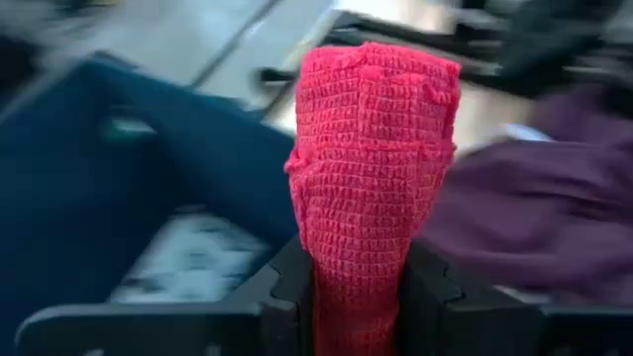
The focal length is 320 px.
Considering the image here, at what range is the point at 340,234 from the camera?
7.7cm

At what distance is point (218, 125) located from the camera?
0.274 metres

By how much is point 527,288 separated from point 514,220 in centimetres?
8.2

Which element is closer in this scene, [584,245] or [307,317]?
[307,317]

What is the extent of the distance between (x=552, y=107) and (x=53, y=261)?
593 millimetres

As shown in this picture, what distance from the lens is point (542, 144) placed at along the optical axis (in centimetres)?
39.5

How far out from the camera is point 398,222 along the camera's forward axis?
0.076m

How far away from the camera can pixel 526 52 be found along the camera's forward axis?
0.328 meters

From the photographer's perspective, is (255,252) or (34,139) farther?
(255,252)

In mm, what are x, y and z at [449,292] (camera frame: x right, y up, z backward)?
(25, -22, -61)

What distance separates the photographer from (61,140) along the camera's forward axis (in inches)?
11.71

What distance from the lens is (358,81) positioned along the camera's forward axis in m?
0.074

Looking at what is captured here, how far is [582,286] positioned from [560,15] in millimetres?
294

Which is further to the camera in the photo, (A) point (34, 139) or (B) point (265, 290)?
(A) point (34, 139)

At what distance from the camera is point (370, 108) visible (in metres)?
0.074

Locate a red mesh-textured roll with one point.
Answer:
[374, 148]

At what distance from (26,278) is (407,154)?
40.2cm

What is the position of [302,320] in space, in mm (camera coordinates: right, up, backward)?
(-4, -29, -65)

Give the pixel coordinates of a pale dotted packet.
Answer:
(188, 259)
